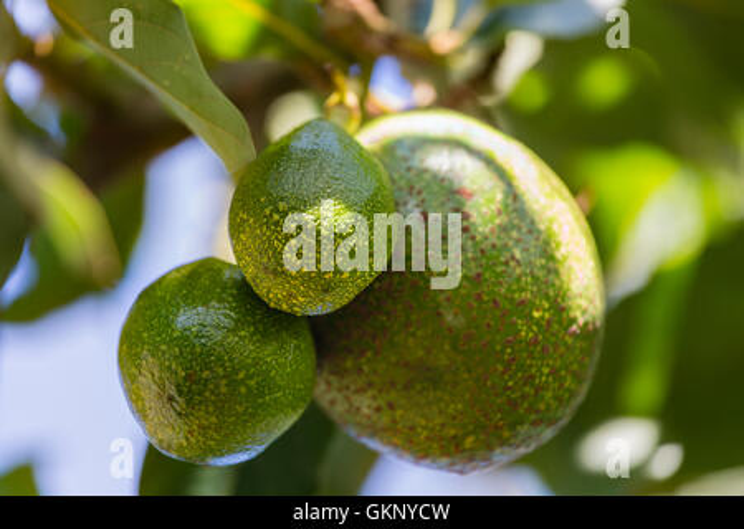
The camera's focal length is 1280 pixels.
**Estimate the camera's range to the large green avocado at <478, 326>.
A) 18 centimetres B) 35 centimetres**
B) 35 centimetres

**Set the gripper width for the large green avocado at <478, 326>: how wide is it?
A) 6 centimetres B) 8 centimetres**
B) 8 centimetres

